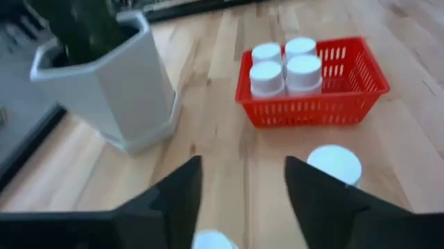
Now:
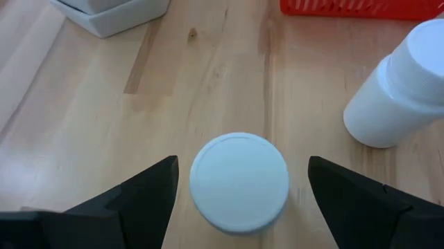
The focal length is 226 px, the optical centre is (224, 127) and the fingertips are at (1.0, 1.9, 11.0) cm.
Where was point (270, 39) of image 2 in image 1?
[247, 146]
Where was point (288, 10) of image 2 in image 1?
[257, 125]
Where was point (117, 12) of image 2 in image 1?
[142, 140]
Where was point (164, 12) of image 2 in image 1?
[172, 136]
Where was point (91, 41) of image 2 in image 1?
[124, 159]
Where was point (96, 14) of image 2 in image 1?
[127, 142]
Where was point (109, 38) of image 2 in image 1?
[135, 156]
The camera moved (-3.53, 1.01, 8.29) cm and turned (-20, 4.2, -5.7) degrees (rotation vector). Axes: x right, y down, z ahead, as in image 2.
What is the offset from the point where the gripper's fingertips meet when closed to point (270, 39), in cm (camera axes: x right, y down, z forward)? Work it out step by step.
Same point in image 1: (247, 146)
Lens distortion: small
Corrected for the turn = (247, 146) rotated by (20, -4.2, 5.7) degrees = (233, 67)
Disparity in x = 233 - 270 = -37 px
Pixels from centre = 233 - 224 = 9 px
Depth = (focal length * move right - pixels from centre * move ahead) / disparity = (226 * (-3.53) - 9 * 8.29) / (-37) = (-797.78 - 74.61) / (-37) = -872.39 / (-37) = 23.6 cm
Right of the camera = (x - centre x) * depth / focal length = (270 - 224) * 23.6 / 226 = 4.8 cm
Down from the camera = (y - centre y) * depth / focal length = (39 - 127) * 23.6 / 226 = -9.2 cm
From the fingertips = (right, down, depth) - fingertips = (4.8, -9.2, 23.6) - (1.0, 1.9, 11.0) = (3.8, -11.1, 12.6) cm
Would closing now pinch that exact spot? no
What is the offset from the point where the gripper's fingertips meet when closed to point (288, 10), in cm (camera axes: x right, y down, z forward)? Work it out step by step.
Same point in image 1: (257, 125)
Lens distortion: small
Corrected for the turn = (257, 125) rotated by (20, -4.2, 5.7) degrees = (246, 46)
Disparity in x = 246 - 288 = -42 px
Pixels from centre = 246 - 224 = 22 px
Depth = (focal length * move right - pixels from centre * move ahead) / disparity = (226 * (-3.53) - 22 * 8.29) / (-42) = (-797.78 - 182.38) / (-42) = -980.16 / (-42) = 23.3 cm
Right of the camera ≈ 6.8 cm
Down from the camera ≈ -12.3 cm
From the fingertips = (right, down, depth) - fingertips = (6.8, -12.3, 23.3) - (1.0, 1.9, 11.0) = (5.8, -14.2, 12.3) cm
Would closing now pinch that exact spot? no
